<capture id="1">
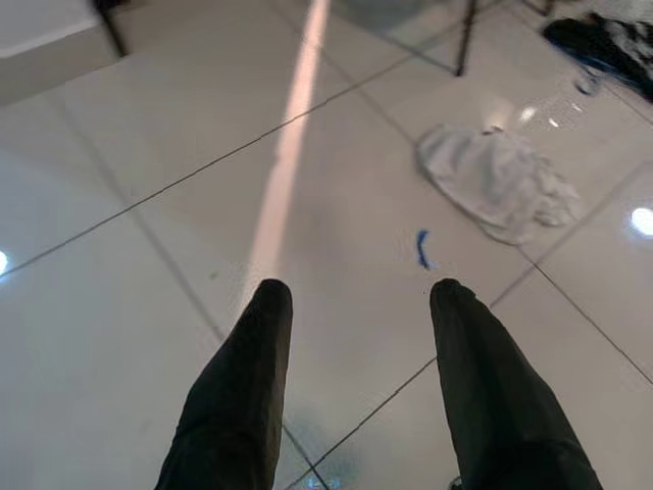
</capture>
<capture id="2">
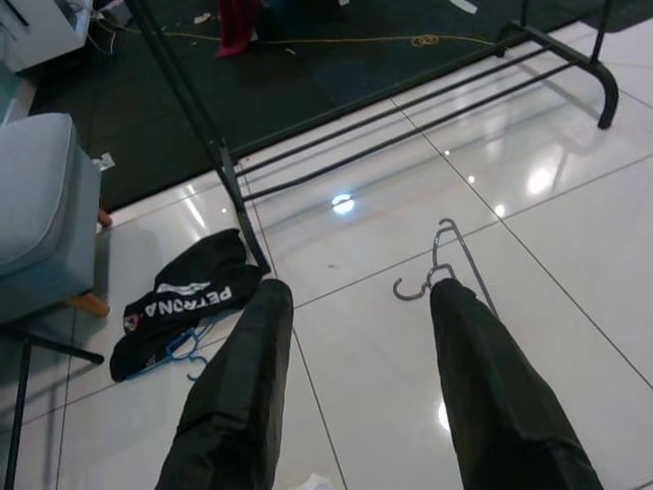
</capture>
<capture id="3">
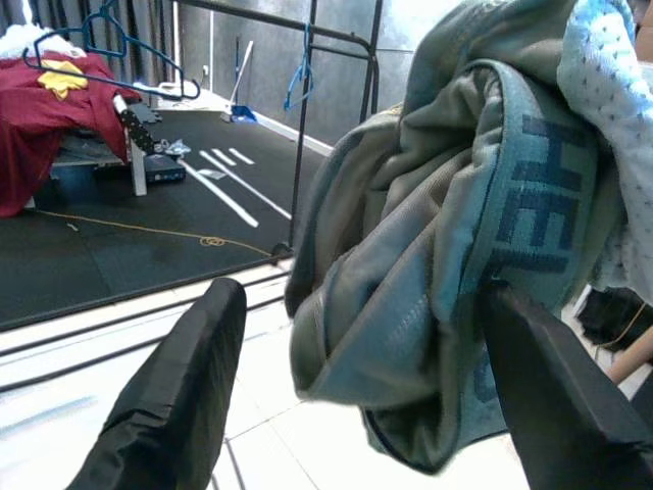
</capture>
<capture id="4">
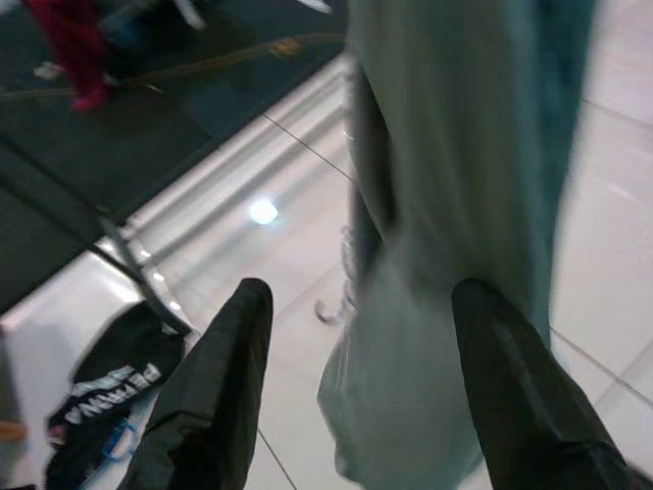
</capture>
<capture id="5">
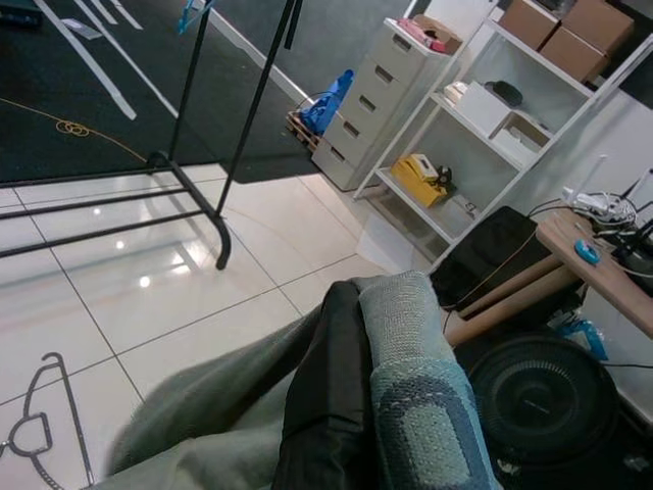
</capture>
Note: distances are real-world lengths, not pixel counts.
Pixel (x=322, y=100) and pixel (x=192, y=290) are 125.3 cm apart.
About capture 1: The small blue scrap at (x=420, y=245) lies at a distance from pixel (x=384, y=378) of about 27.0 cm.
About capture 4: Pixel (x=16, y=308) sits 113.9 cm from the camera.
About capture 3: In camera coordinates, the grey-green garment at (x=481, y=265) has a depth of 10.6 cm.
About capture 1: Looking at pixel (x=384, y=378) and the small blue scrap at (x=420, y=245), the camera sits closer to pixel (x=384, y=378).
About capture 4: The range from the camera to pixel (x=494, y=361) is 7.5 cm.
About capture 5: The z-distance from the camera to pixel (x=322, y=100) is 203.8 cm.
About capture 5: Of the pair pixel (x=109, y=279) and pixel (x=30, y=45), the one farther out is pixel (x=30, y=45).
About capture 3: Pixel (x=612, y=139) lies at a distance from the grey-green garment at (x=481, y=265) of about 5.0 cm.
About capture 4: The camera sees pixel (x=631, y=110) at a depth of 95.4 cm.
